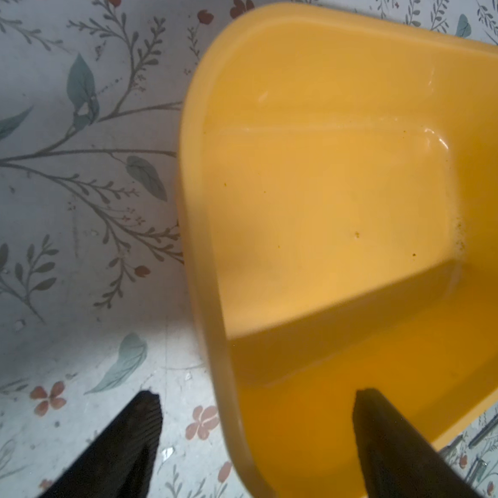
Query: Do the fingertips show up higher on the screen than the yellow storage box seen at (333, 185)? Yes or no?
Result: no
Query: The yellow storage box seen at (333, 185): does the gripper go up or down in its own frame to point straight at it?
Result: up
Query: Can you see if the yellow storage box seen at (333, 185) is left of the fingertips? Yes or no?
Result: no
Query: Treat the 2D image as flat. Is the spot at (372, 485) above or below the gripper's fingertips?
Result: below
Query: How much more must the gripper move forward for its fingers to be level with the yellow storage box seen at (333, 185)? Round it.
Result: about 11 cm
